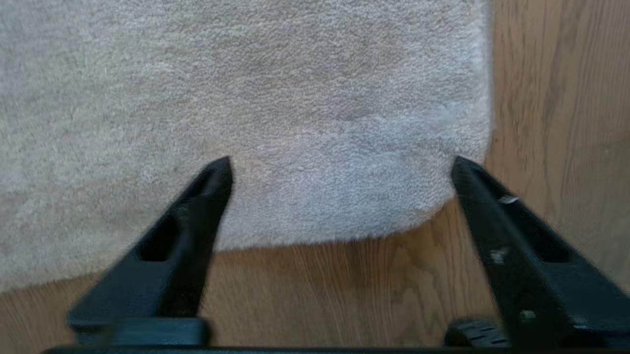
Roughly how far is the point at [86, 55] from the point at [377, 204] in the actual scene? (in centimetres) Straight line: 33.7 centimetres.
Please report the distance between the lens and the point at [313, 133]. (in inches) Approximately 14.0 inches.
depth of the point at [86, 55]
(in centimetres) Roughly 29.4 centimetres.
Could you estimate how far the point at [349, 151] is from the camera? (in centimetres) Its depth is about 36.7 centimetres.
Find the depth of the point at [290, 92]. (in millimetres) 334 millimetres.
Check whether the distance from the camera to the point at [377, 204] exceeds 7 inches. Yes.
